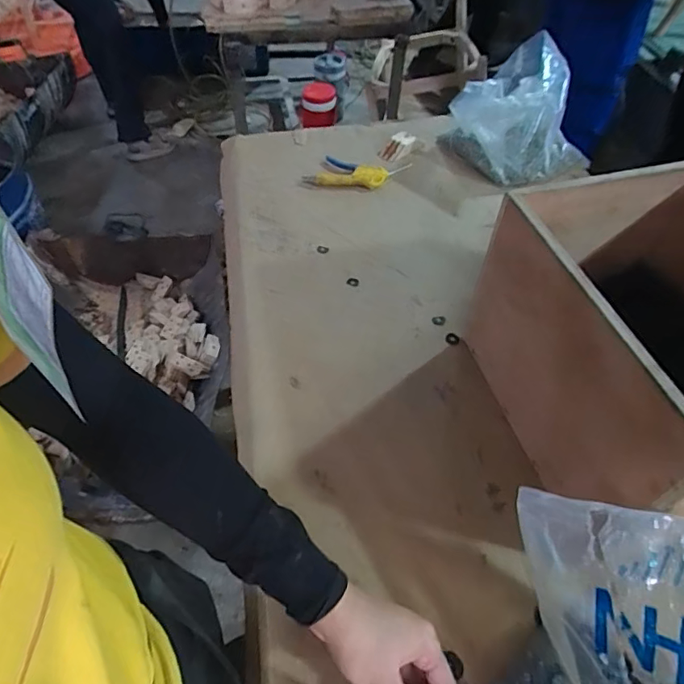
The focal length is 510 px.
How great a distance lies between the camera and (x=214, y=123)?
8.640ft

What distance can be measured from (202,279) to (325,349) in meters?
1.181

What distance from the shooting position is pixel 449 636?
475 mm

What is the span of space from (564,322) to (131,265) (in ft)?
5.408

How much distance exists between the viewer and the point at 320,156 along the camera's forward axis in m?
0.987

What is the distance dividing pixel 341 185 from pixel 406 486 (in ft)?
1.895

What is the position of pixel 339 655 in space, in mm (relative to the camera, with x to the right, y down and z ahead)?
(-2, 228, 373)

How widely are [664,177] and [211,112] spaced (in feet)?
8.374

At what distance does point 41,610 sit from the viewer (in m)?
0.192

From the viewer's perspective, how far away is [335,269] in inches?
31.00

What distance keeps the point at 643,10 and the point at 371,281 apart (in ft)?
3.241

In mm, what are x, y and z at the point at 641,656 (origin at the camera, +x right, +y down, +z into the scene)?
(230, 241, 392)

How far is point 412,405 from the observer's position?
0.651 metres

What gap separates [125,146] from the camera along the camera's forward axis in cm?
253.4

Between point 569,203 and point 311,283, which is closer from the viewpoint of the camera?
point 569,203

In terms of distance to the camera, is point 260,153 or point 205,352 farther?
point 205,352

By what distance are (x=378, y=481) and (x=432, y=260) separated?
1.227 ft

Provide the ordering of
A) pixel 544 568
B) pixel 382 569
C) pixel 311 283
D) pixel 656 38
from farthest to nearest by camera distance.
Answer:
1. pixel 656 38
2. pixel 311 283
3. pixel 382 569
4. pixel 544 568

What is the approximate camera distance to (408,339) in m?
0.708

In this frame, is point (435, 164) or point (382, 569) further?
point (435, 164)

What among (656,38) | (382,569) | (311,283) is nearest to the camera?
(382,569)

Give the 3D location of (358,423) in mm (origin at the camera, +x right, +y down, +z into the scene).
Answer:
(20, 99, 622)

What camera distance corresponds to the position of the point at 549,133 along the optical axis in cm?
88.1
